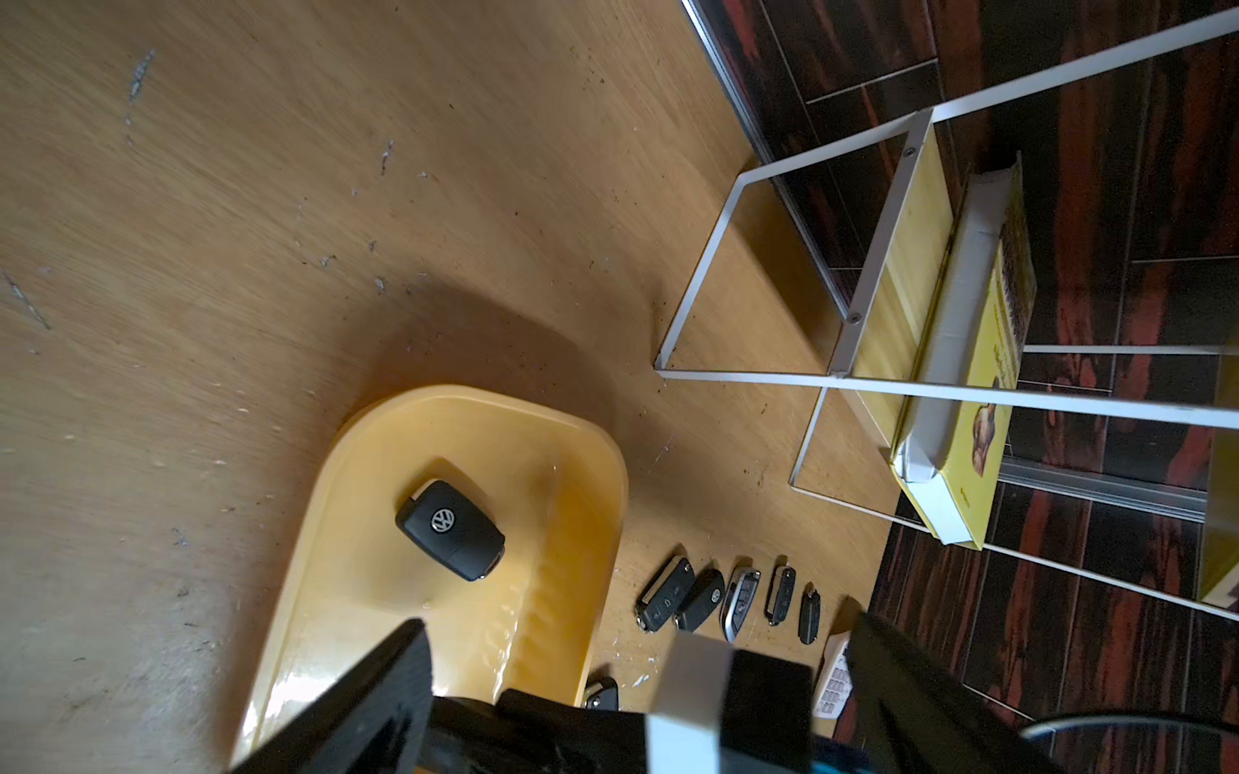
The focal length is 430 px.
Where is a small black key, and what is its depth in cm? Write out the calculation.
Position in the image: (449, 527)
Opposite edges: (413, 497), (495, 565)
Apparent size = √((495 - 413)² + (565 - 497)²) = 107 px
Real size ≈ 6.7 cm
Distance from the camera = focal length · real size / apparent size = 430 · 6.7 / 107 = 26.9 cm
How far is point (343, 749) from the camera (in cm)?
6.8
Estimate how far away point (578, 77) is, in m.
0.305
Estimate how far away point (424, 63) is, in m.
0.240
